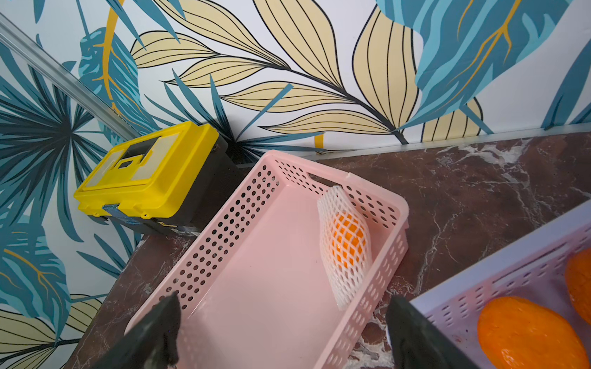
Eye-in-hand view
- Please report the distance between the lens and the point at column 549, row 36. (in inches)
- Maybe 10.4 in.
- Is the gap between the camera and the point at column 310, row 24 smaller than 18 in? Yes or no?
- Yes
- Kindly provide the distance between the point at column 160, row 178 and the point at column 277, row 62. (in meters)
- My estimate is 0.248 m.
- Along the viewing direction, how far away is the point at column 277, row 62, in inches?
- Maybe 14.5 in.
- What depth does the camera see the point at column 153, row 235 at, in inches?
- 23.2 in.
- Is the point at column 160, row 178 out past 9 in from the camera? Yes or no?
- Yes
